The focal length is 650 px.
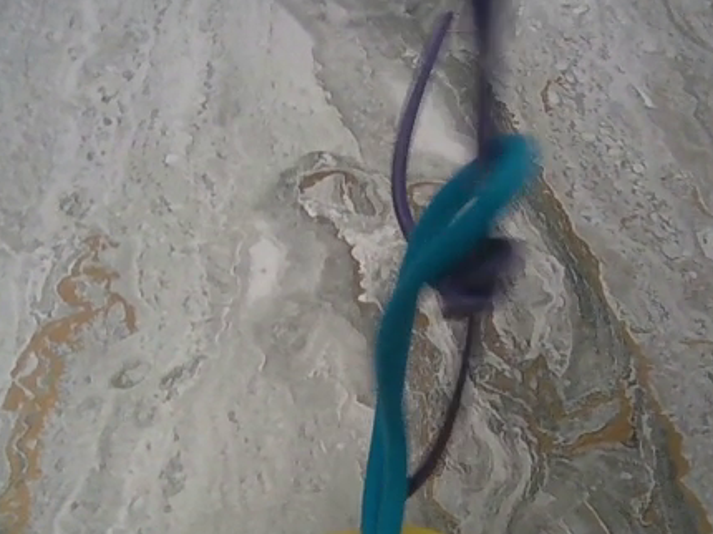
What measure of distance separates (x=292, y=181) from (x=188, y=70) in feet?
0.159

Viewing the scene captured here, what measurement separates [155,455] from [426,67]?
0.131 m

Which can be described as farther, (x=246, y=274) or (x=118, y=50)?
(x=118, y=50)

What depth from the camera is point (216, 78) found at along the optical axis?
0.597ft

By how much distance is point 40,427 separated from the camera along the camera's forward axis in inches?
4.92

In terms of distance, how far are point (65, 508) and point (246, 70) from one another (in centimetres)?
12.2

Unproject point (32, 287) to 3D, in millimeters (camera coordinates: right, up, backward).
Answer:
(-71, -5, -142)

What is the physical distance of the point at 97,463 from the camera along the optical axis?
12.2cm

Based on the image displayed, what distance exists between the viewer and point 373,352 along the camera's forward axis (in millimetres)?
140

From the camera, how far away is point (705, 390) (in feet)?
0.464

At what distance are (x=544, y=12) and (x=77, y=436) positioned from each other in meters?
0.185

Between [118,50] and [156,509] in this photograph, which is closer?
[156,509]

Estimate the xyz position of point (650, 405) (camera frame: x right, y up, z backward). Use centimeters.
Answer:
(6.5, -3.0, -13.9)

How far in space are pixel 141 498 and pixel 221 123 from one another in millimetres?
97

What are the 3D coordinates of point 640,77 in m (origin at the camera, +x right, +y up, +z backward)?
(0.087, 0.058, -0.199)

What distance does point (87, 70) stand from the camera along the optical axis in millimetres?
179

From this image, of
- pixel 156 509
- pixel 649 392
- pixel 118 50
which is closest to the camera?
pixel 156 509

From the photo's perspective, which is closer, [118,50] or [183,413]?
[183,413]

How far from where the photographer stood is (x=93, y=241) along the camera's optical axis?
149mm

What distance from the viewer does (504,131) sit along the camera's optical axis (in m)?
0.180

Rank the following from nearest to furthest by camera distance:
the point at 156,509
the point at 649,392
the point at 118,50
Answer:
the point at 156,509, the point at 649,392, the point at 118,50

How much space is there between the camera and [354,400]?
13.4cm

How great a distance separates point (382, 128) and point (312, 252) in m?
0.045
